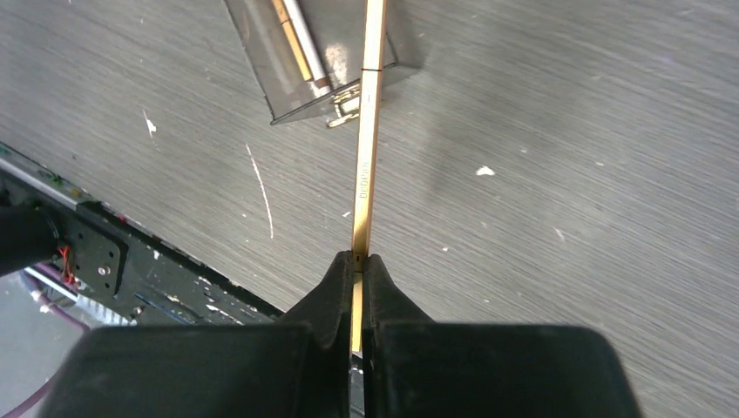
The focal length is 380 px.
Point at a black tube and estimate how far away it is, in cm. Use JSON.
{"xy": [29, 232], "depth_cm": 35.2}
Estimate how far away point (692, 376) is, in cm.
25.0
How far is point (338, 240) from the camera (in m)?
0.300
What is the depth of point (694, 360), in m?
0.247
